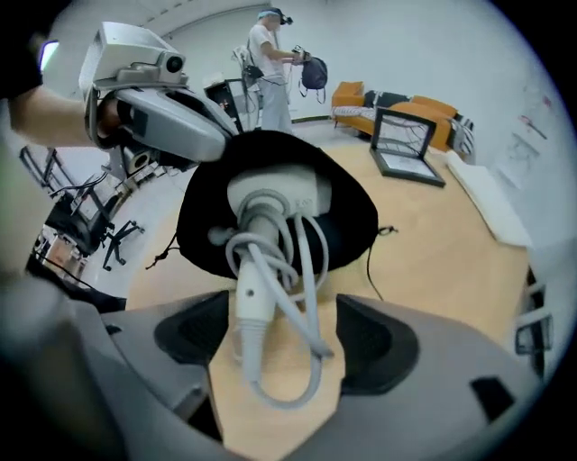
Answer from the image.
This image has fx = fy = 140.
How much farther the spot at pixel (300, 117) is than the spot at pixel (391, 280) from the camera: 7.0 feet.
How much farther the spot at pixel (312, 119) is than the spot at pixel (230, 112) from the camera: 1.8 feet.
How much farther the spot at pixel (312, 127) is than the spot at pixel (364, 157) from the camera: 5.9 feet.
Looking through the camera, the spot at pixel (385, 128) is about 0.7 feet away.
